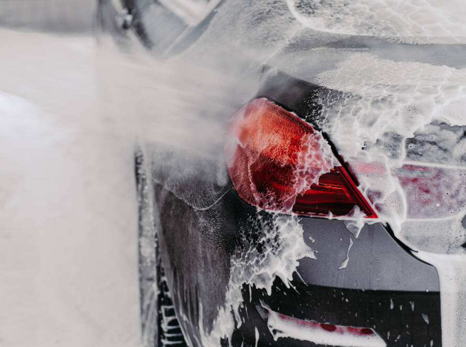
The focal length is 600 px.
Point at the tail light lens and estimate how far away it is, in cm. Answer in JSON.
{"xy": [287, 164], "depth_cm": 123.4}
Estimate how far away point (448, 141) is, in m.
1.134
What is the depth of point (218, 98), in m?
1.482
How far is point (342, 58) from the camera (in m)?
1.373
